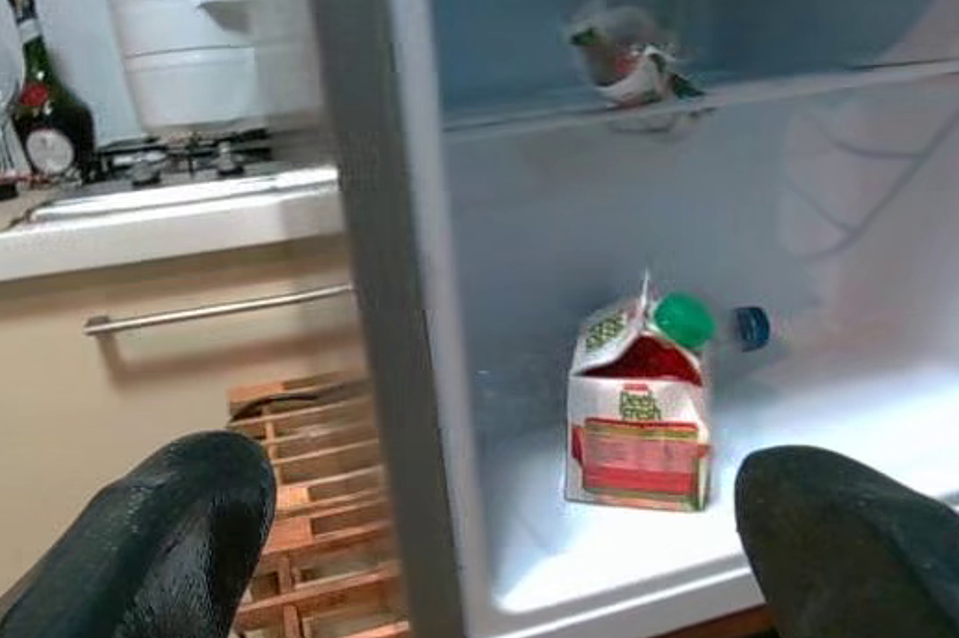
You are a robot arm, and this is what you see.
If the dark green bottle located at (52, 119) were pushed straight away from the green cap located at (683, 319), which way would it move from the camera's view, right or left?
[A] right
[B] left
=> B
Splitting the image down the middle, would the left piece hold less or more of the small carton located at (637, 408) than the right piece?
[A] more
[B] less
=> B
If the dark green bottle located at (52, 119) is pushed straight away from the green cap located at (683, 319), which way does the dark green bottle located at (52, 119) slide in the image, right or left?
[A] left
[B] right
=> A
